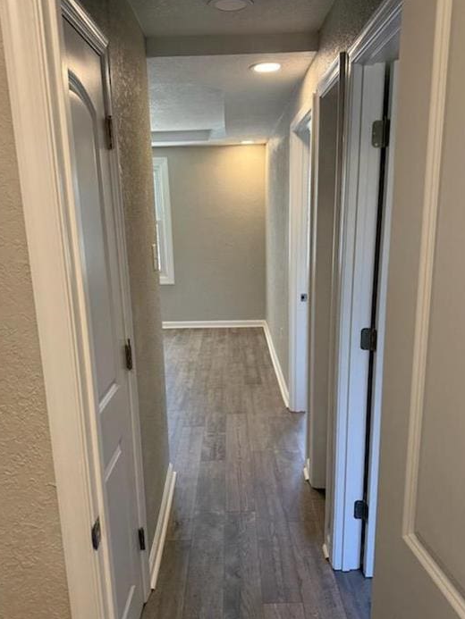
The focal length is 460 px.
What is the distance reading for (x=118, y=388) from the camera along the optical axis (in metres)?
1.58

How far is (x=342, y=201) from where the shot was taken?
178 cm

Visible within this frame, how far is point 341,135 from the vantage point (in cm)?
182

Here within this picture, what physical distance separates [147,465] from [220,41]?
2.03 meters

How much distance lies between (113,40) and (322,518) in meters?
2.39

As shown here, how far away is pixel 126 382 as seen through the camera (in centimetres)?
170

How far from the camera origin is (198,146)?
5933mm

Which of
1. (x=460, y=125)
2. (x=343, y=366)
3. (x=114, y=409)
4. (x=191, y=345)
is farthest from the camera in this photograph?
(x=191, y=345)

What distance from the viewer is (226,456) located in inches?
121

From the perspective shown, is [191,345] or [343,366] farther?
[191,345]

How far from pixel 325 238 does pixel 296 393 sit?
1.62m

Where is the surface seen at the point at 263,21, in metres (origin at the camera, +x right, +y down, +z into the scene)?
(0.14, -1.30, 2.11)

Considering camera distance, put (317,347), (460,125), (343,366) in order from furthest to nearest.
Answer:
(317,347) → (343,366) → (460,125)

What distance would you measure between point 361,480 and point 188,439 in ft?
5.30

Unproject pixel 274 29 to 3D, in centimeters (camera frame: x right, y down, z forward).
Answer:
(20, -132, 220)

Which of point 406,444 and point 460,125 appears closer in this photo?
point 460,125

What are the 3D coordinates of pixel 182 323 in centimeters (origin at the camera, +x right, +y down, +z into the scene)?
(-70, 21, 647)

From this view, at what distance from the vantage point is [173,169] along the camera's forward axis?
6.02 metres

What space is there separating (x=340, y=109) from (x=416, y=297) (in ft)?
4.21

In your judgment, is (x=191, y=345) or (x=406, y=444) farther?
(x=191, y=345)

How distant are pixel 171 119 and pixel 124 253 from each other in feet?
8.93

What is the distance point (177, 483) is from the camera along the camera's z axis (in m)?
2.76

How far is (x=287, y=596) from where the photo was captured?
1.92 meters
